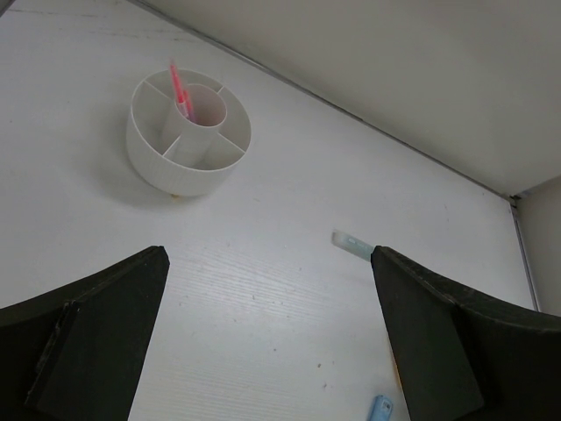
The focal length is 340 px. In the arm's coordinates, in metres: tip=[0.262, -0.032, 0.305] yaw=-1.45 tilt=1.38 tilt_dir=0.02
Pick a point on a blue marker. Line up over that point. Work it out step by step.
Blue marker: at (379, 407)
Where the gripper would land: (157, 335)
Gap right in the image ≈ 0.312 m
Gap up in the image ≈ -0.080 m
Image right, in the arm's axes = (cos(yaw), sin(yaw)) = (cos(-1.45), sin(-1.45)) = (0.121, -0.993)
Image up, in the arm's axes = (-sin(yaw), cos(yaw)) = (0.993, 0.121)
Move = gap right × image right + gap up × image up = 0.312 × (0.121, -0.993) + (-0.080) × (0.993, 0.121) = (-0.042, -0.319) m
New position = tip + move = (0.262, -0.032) + (-0.042, -0.319) = (0.220, -0.351) m
Distance to move = √((-0.042)² + (-0.319)²) = 0.322 m
Lined up before moving (within 0.02 m)? 0.322 ≥ 0.02, so no
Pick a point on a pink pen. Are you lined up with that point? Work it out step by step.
Pink pen: at (179, 87)
Where the gripper would land: (157, 335)
Gap right in the image ≈ -0.036 m, ignoring height (the point only appears right of the landing spot because of the viewpoint)
Gap up in the image ≈ 0.243 m
Image right, in the arm's axes = (cos(yaw), sin(yaw)) = (cos(-1.45), sin(-1.45)) = (0.121, -0.993)
Image up, in the arm's axes = (-sin(yaw), cos(yaw)) = (0.993, 0.121)
Move = gap right × image right + gap up × image up = -0.036 × (0.121, -0.993) + 0.243 × (0.993, 0.121) = (0.237, 0.065) m
New position = tip + move = (0.262, -0.032) + (0.237, 0.065) = (0.499, 0.033) m
Distance to move = √(0.237² + 0.065²) = 0.246 m
Lined up (within 0.02 m)? 0.246 ≥ 0.02, so no
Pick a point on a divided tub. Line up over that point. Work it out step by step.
Divided tub: at (157, 167)
Where the gripper would land: (157, 335)
Gap right in the image ≈ -0.038 m
Gap up in the image ≈ 0.174 m
Image right, in the arm's axes = (cos(yaw), sin(yaw)) = (cos(-1.45), sin(-1.45)) = (0.121, -0.993)
Image up, in the arm's axes = (-sin(yaw), cos(yaw)) = (0.993, 0.121)
Move = gap right × image right + gap up × image up = -0.038 × (0.121, -0.993) + 0.174 × (0.993, 0.121) = (0.168, 0.059) m
New position = tip + move = (0.262, -0.032) + (0.168, 0.059) = (0.430, 0.027) m
Distance to move = √(0.168² + 0.059²) = 0.178 m
Lined up before moving (within 0.02 m)? 0.178 ≥ 0.02, so no
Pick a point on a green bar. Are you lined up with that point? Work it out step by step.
Green bar: at (352, 245)
Where the gripper would land: (157, 335)
Gap right in the image ≈ 0.289 m
Gap up in the image ≈ 0.159 m
Image right, in the arm's axes = (cos(yaw), sin(yaw)) = (cos(-1.45), sin(-1.45)) = (0.121, -0.993)
Image up, in the arm's axes = (-sin(yaw), cos(yaw)) = (0.993, 0.121)
Move = gap right × image right + gap up × image up = 0.289 × (0.121, -0.993) + 0.159 × (0.993, 0.121) = (0.193, -0.268) m
New position = tip + move = (0.262, -0.032) + (0.193, -0.268) = (0.455, -0.300) m
Distance to move = √(0.193² + (-0.268)²) = 0.330 m
Lined up (within 0.02 m)? 0.330 ≥ 0.02, so no
